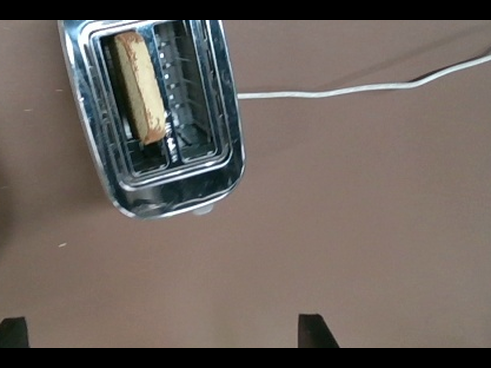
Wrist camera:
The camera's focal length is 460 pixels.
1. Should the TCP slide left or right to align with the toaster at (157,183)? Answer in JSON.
{"answer": "left"}
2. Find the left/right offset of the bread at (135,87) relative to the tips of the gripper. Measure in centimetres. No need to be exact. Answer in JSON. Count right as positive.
{"right_cm": -4}
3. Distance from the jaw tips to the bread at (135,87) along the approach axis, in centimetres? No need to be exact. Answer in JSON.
{"answer_cm": 28}
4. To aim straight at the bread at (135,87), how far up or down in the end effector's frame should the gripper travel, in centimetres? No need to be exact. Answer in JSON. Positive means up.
{"up_cm": 9}
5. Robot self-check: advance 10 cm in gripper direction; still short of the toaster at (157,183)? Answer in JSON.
{"answer": true}
